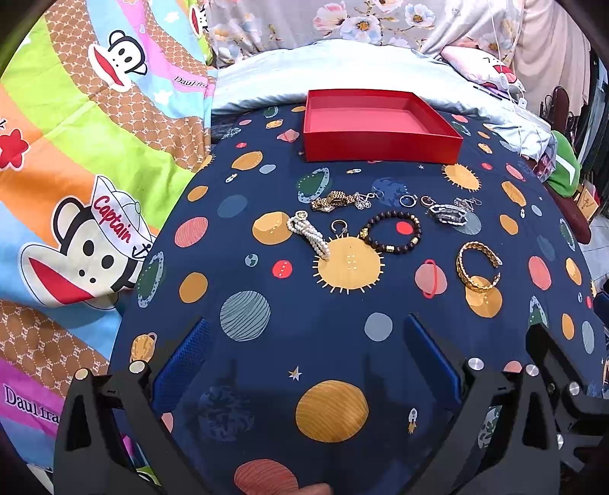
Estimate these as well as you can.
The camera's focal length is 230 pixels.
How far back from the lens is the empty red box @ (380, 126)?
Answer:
39.0 cm
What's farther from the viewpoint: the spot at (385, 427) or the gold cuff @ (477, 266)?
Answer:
the gold cuff @ (477, 266)
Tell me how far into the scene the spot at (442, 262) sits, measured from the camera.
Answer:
20.9 cm
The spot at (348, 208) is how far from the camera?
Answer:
26.7 cm
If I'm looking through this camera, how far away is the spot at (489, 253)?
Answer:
20.4 cm
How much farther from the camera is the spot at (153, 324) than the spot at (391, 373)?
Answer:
4.1 cm
